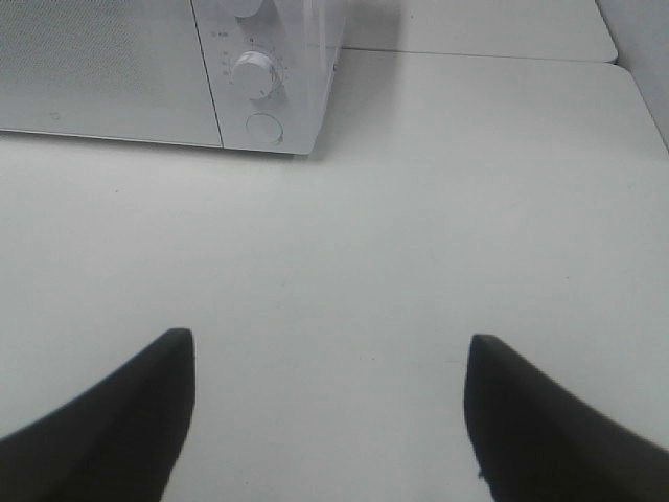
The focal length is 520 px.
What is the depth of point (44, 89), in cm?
48.4
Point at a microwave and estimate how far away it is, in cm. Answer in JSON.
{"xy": [216, 73], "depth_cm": 45.2}
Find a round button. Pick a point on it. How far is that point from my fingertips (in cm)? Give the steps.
Where the fingertips would meet: at (336, 369), depth ≈ 12.0 cm
Round button: at (263, 128), depth ≈ 48.8 cm
Forward = object depth - fingertip depth = 48.8 - 12.0 = 36.8 cm
Right of the fingertips ≈ -6.7 cm
Down from the fingertips ≈ -12.9 cm
Straight-line distance = √(forward² + right² + down²) = √(36.8² + (-6.7)² + (-12.9)²) = 39.6 cm
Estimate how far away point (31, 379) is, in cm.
38.3
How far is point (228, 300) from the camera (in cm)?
42.3
